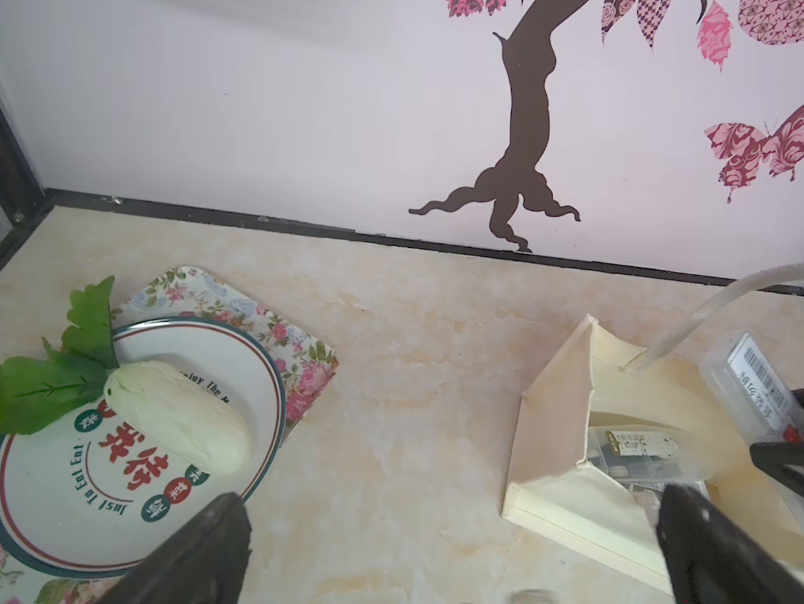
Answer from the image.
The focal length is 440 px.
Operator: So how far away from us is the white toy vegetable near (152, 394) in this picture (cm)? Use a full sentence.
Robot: The white toy vegetable near (152, 394) is at a depth of 33.2 cm.
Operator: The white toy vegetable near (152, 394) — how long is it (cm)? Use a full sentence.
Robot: In real life, the white toy vegetable near (152, 394) is about 12.5 cm long.
